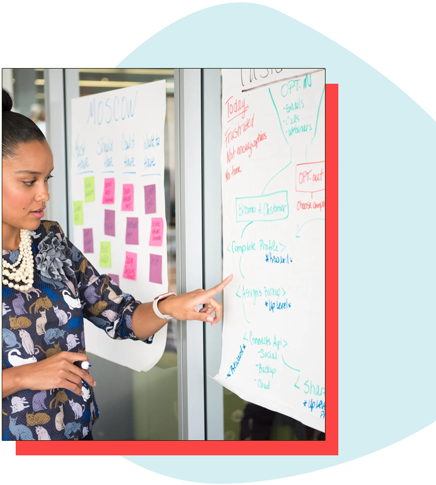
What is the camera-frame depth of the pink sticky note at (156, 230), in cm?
159.1
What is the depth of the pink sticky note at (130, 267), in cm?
168.8
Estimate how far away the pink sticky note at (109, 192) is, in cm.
172.6
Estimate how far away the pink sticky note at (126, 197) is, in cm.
166.8
